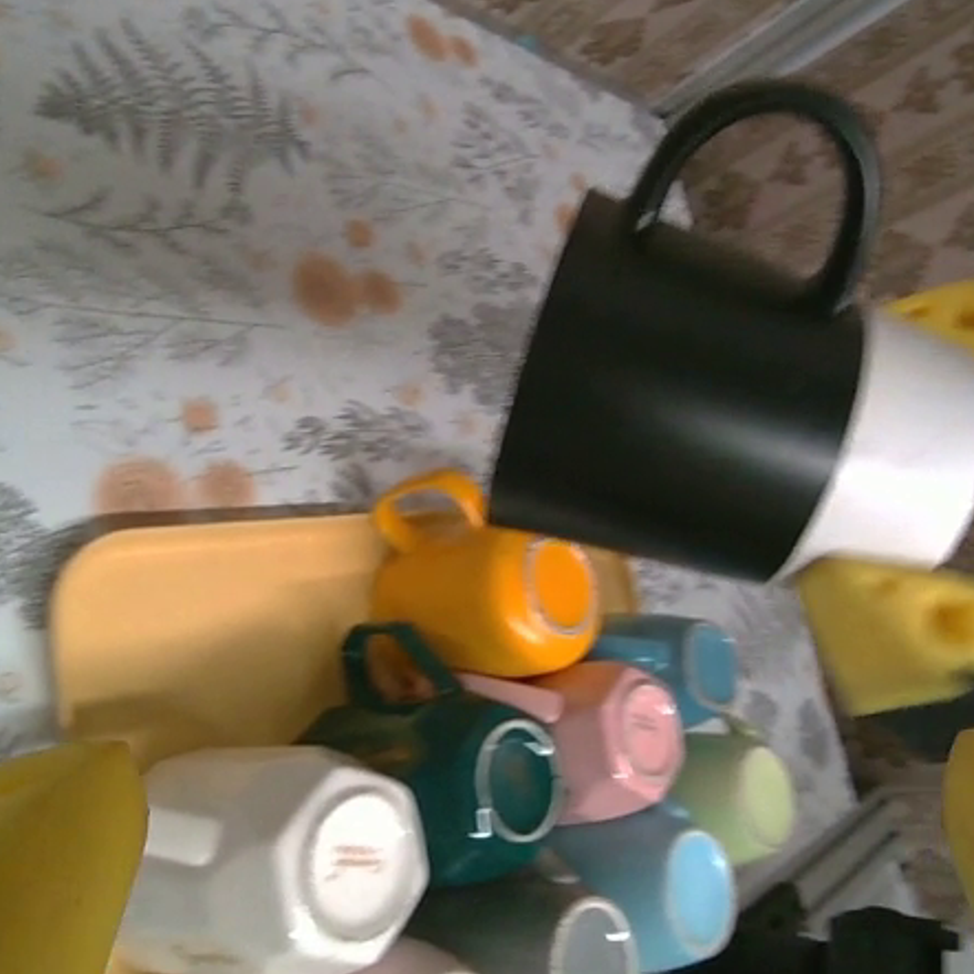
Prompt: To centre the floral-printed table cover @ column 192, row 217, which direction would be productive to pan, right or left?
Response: left

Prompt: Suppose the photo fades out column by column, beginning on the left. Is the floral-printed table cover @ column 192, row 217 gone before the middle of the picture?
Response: yes

